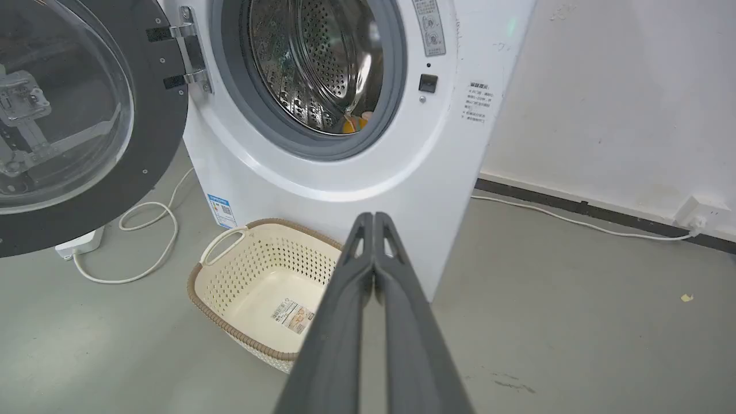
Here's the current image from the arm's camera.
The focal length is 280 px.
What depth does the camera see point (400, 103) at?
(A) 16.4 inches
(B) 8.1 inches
A
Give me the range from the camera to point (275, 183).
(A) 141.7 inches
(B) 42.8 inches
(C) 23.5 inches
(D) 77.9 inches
C
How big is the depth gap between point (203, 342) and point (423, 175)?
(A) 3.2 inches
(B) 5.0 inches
B
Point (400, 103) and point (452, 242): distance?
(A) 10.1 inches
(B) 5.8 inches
A
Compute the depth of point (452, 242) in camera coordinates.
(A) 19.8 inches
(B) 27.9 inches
A
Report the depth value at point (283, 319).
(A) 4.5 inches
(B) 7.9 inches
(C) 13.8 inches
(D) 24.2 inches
D
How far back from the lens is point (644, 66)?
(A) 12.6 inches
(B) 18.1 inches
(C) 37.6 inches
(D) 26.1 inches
D
